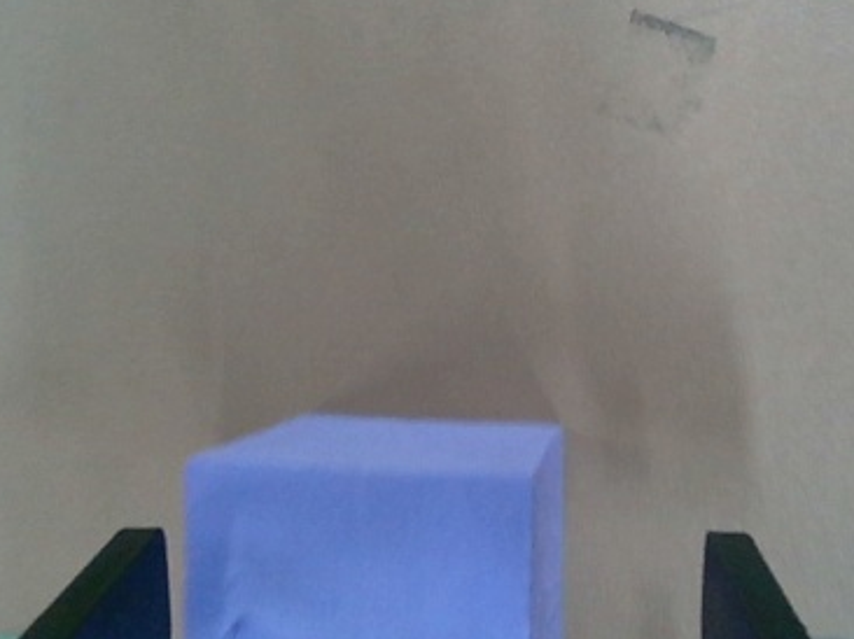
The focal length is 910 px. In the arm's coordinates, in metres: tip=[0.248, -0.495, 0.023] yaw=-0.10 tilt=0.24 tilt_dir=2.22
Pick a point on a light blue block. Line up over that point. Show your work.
Light blue block: at (374, 558)
Spot straight below the gripper: (435, 582)
Error right in the image ≈ -0.003 m
Error up in the image ≈ 0.011 m
Image right, in the arm's axes = (cos(yaw), sin(yaw)) = (cos(-0.10), sin(-0.10)) = (0.995, -0.100)
Image up, in the arm's axes = (-sin(yaw), cos(yaw)) = (0.100, 0.995)
Move = error right × image right + error up × image up = -0.003 × (0.995, -0.100) + 0.011 × (0.100, 0.995) = (-0.002, 0.011) m
New position = tip + move = (0.248, -0.495) + (-0.002, 0.011) = (0.246, -0.484) m
Length of the move = √((-0.002)² + 0.011²) = 0.011 m
Lined up already (within 0.02 m)? 0.011 < 0.02, so yes
